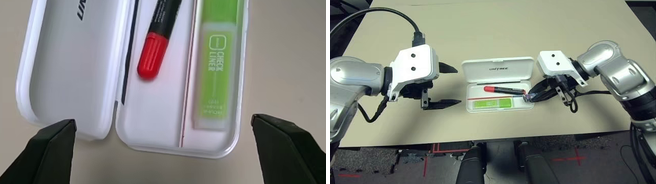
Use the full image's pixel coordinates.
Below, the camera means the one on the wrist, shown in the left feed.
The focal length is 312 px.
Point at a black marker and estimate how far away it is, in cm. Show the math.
Location: (165, 3)
Endpoints: (158, 2), (178, 8)
Size in the image = sqrt((178 - 158)^2 + (8 - 2)^2) = 21 px
True size: about 1.7 cm
Depth = focal length * true size / size in the image = 312 * 1.7 / 21 = 25.3 cm
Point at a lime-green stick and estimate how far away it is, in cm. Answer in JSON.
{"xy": [215, 60], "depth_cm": 22.0}
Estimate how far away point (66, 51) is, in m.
0.183
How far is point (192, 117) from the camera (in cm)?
22.2
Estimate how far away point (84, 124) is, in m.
0.200
